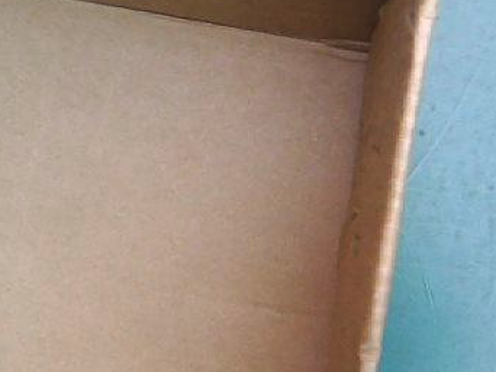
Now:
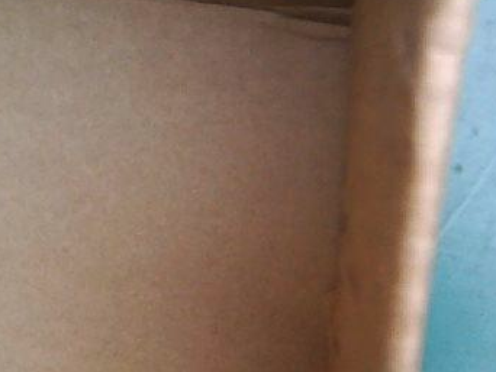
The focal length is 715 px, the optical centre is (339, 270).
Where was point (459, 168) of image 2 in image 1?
[422, 133]
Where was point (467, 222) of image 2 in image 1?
[429, 169]
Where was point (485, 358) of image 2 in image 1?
[442, 264]
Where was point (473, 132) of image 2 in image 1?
[432, 109]
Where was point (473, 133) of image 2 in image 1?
[432, 110]
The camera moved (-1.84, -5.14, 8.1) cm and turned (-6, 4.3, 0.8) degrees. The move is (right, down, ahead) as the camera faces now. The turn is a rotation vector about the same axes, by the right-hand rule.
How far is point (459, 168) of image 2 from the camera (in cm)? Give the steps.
Match in image 1: (422, 133)
Lens distortion: small
With the camera's turn undone = (422, 133) rotated by (6, -4.3, -0.8) degrees = (367, 54)
Shift in y = 54 - 168 = -114 px
Pixels from centre = 54 - 270 = -216 px
Depth = (focal length * move down - pixels from centre * move ahead) / shift = (715 * (-5.14) - (-216) * 8.1) / (-114) = (-3675.1 - (-1749.6)) / (-114) = -1925.5 / (-114) = 16.9 cm
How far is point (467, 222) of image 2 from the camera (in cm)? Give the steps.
Match in image 1: (429, 169)
Lens distortion: small
With the camera's turn undone = (429, 169) rotated by (6, -4.3, -0.8) degrees = (374, 91)
Shift in y = 91 - 222 = -131 px
Pixels from centre = 91 - 270 = -179 px
Depth = (focal length * move down - pixels from centre * move ahead) / shift = (715 * (-5.14) - (-179) * 8.1) / (-131) = (-3675.1 - (-1449.9)) / (-131) = -2225.2 / (-131) = 17.0 cm
